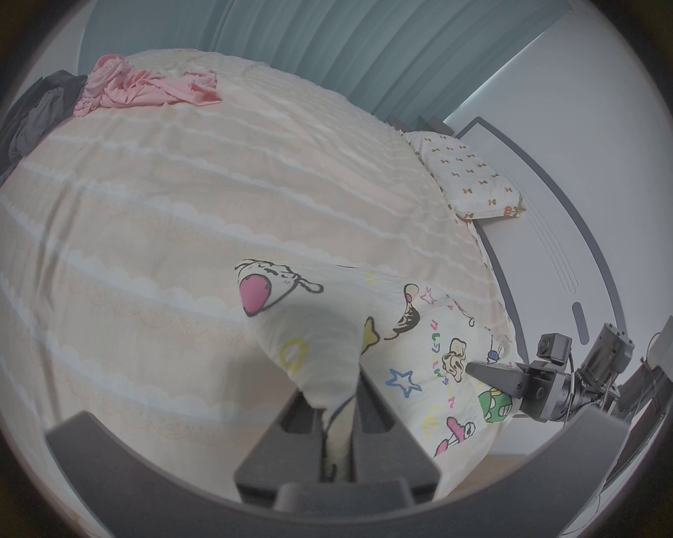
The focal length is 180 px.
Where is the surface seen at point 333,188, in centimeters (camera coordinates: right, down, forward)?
(-0.4, -12.5, 26.7)

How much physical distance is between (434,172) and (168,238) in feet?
2.909

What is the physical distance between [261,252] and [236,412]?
0.134 metres

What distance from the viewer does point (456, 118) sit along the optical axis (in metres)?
0.924

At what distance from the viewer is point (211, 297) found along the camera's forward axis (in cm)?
12.1

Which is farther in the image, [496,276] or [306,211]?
[496,276]

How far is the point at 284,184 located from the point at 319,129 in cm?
26.1

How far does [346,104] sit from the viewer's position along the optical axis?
2.287ft

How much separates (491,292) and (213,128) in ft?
2.670

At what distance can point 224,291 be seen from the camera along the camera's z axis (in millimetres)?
130

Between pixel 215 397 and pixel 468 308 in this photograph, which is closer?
pixel 215 397

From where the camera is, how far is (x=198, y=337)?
106 millimetres

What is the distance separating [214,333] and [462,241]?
0.651 metres

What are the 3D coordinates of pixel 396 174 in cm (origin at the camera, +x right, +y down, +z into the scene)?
(16.7, -25.6, 44.7)

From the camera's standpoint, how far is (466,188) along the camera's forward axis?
582mm

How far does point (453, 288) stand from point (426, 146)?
0.806 m

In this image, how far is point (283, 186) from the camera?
0.710ft

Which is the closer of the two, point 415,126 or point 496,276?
point 496,276

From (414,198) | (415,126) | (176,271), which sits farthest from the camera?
(415,126)

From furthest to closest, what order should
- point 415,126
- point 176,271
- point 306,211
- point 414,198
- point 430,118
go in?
point 415,126, point 430,118, point 414,198, point 306,211, point 176,271

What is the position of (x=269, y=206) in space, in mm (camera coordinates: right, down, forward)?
(-74, -70, 192)

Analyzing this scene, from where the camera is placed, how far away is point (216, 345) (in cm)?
11.1

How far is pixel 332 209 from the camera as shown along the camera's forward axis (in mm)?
244
